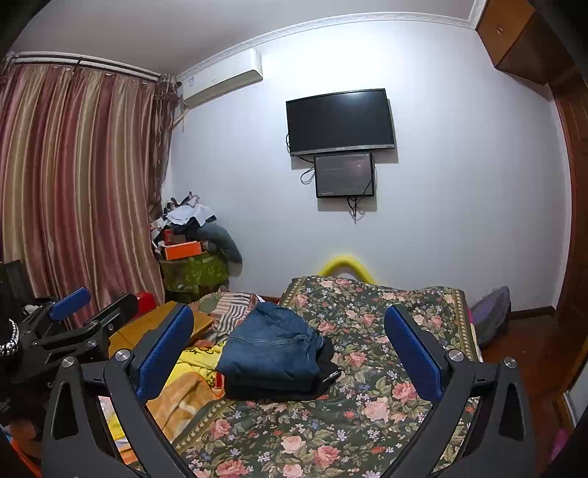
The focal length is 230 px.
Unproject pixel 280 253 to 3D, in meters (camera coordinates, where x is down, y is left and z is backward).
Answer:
(0.074, 0.049, -1.782)

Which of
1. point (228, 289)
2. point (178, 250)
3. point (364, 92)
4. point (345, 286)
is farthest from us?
point (228, 289)

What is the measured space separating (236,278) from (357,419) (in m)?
1.78

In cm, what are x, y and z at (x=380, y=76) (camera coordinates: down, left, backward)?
(-118.9, -66.8, -119.0)

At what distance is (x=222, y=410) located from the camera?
426 millimetres

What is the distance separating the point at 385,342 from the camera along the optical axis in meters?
0.56

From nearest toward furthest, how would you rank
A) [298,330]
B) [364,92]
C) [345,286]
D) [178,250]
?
1. [298,330]
2. [345,286]
3. [364,92]
4. [178,250]

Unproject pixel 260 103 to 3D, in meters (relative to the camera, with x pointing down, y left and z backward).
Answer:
(-1.124, 0.213, -1.572)

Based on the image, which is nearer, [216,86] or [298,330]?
[298,330]

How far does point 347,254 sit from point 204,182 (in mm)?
1384

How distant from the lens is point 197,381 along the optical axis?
0.49 meters

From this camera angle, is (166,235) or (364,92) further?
(166,235)

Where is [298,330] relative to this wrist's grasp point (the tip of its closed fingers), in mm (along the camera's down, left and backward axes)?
(182, -28, -418)

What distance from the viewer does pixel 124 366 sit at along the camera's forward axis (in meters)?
0.06

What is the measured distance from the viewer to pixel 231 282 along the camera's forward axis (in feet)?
6.69

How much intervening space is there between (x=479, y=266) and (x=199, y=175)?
246.9cm

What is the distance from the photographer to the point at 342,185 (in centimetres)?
142.0

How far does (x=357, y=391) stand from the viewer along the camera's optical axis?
395mm

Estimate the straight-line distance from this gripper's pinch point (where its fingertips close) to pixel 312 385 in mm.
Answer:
413

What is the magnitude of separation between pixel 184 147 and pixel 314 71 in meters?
1.41

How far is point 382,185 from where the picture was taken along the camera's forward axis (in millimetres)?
1387

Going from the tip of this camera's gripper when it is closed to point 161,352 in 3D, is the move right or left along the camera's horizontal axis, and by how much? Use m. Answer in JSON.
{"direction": "left", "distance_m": 0.055}

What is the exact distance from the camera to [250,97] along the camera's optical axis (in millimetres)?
1591

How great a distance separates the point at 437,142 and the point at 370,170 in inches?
21.39

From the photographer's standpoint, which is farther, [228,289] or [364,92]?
[228,289]

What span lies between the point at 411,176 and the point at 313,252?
890mm

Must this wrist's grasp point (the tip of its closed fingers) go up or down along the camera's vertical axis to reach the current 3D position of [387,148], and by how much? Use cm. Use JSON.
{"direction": "up", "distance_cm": 65.1}
